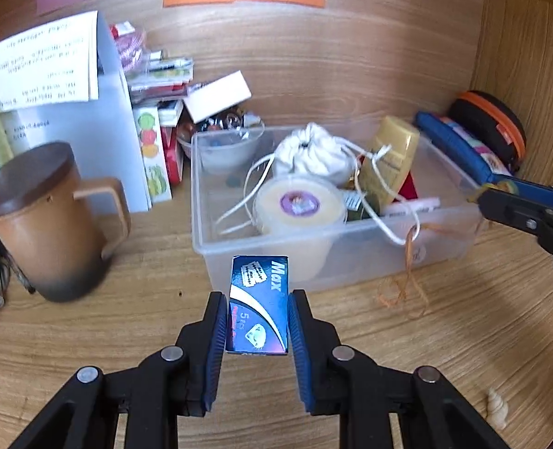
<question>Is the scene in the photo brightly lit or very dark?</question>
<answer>Brightly lit</answer>
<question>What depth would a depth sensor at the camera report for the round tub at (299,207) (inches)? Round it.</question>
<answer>The range from the camera to the round tub at (299,207) is 8 inches.</answer>
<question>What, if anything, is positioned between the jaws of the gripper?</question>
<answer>A small, mostly blue box with the word "Max" on it is between the jaws.</answer>
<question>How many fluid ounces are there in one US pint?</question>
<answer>There are 16 US fluid ounces in one US pint.</answer>
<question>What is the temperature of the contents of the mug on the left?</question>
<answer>The photo does not make it possible to tell the temperature of the mug's contents.</answer>
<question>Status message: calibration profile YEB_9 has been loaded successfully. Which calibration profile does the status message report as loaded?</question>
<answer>YEB_9</answer>
